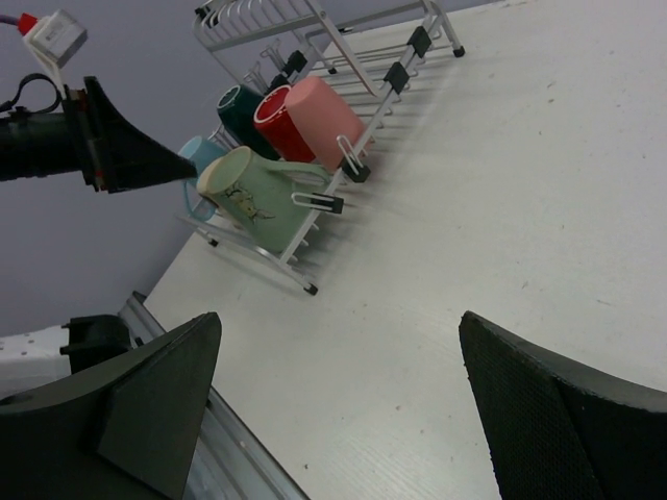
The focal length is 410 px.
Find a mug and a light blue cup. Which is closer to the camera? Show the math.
Mug: at (323, 117), depth ≈ 49.0 cm
Light blue cup: at (202, 151), depth ≈ 60.2 cm
Comparison: 49.0 < 60.2
Answer: mug
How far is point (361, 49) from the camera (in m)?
0.799
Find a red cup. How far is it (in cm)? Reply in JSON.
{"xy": [274, 124], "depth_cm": 55.0}
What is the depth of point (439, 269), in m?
0.431
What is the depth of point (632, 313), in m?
0.309
